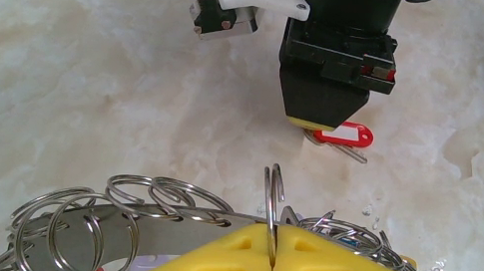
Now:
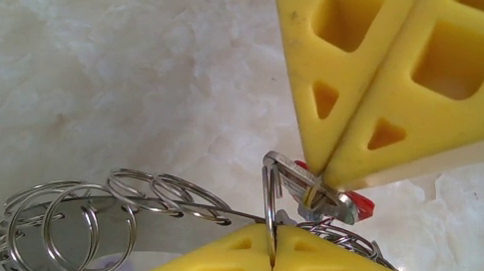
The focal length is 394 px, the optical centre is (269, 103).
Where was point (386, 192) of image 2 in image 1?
[422, 169]
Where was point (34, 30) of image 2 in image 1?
[80, 19]
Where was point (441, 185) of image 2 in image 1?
[478, 163]
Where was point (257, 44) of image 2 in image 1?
hidden
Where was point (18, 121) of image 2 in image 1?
[69, 101]
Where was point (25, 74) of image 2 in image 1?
[73, 59]
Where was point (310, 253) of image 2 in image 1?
on the gripper
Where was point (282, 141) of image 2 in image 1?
hidden
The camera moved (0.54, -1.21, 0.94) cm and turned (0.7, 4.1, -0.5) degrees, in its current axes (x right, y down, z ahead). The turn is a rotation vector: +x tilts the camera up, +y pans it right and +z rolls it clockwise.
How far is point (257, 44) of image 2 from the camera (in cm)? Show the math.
Same point in image 1: hidden, so can't triangulate
Depth ≈ 39.0 cm
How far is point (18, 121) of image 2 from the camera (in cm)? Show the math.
Same point in image 1: (69, 101)
Lens distortion: small
Without the rotation = (69, 101) rotated by (-0.7, -4.1, 0.5) degrees = (32, 104)
Disparity in y = 104 − 121 = -17 px
Pixels from centre = 104 − 103 = 1 px
Depth = (focal length × move down − pixels from centre × move ahead) ÷ disparity = (394 × (-1.21) − 1 × 0.94) ÷ (-17) = (-476.74 − 0.94) ÷ (-17) = -477.68 ÷ (-17) = 28.1 cm
